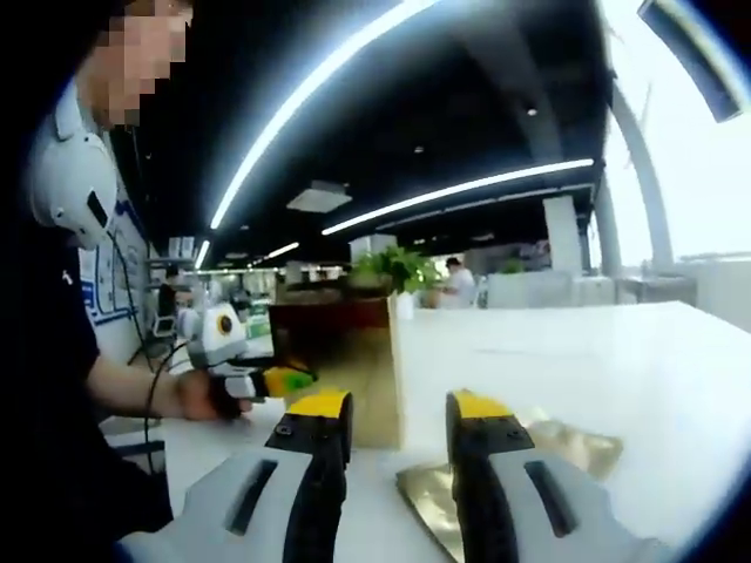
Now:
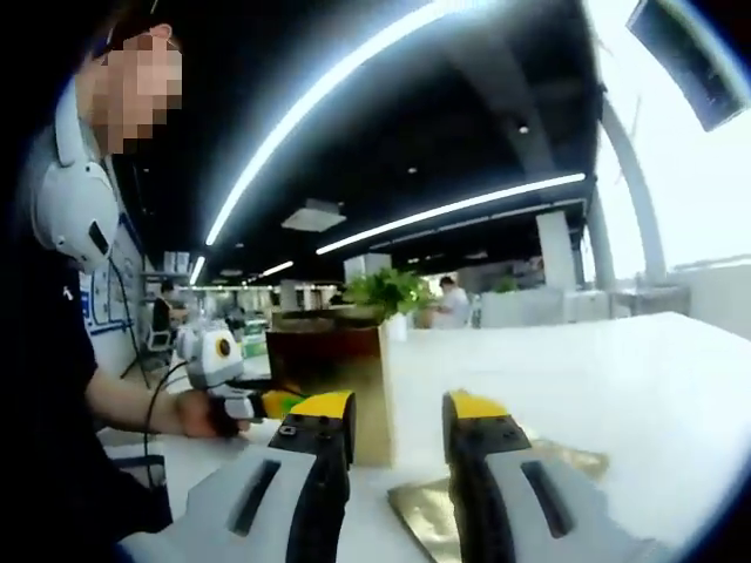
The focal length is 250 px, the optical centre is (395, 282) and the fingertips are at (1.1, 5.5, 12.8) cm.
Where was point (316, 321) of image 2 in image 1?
[322, 292]
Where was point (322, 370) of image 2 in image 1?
[327, 345]
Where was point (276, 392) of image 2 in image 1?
[279, 369]
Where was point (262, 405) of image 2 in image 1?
[264, 383]
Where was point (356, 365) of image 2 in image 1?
[363, 339]
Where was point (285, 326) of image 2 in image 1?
[290, 299]
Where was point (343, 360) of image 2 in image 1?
[350, 333]
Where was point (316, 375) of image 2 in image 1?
[321, 352]
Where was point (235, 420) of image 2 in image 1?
[236, 399]
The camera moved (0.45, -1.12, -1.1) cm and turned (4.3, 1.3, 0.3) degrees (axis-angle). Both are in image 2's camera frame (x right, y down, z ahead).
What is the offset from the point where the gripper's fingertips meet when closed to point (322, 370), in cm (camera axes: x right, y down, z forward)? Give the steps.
Same point in image 1: (327, 345)
Lens distortion: small
With the camera's turn undone = (327, 345) rotated by (-4.3, -1.3, -0.3) degrees = (320, 366)
Parallax in y = 366 - 370 = -4 px, too small to triangulate
Estimated depth: about 22.5 cm
Right of the camera: about -7.1 cm
Down from the camera: about 8.6 cm
Offset = (right, down, depth) - fingertips = (-7.1, 8.6, 22.5) - (1.1, 5.5, 12.8) = (-8.2, 3.1, 9.7) cm
If I closed now, would that point be between the fingertips? no
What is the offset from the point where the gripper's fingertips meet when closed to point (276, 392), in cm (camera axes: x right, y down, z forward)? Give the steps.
Same point in image 1: (279, 369)
Lens distortion: too large to triangulate
Estimated depth: about 21.7 cm
Right of the camera: about -12.2 cm
Down from the camera: about 11.3 cm
Offset = (right, down, depth) - fingertips = (-12.2, 11.3, 21.7) - (1.1, 5.5, 12.8) = (-13.3, 5.8, 8.9) cm
If I closed now, would that point be between the fingertips? no
